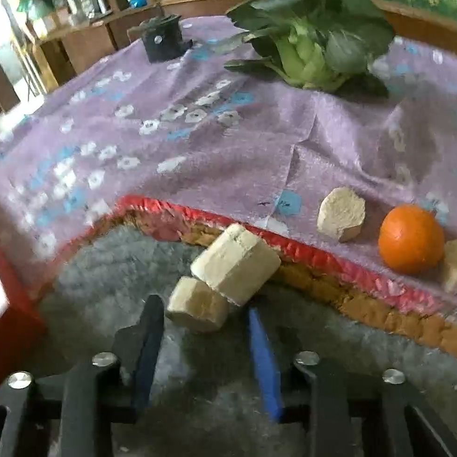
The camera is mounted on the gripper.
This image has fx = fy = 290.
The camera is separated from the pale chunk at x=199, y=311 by 0.11 metres.
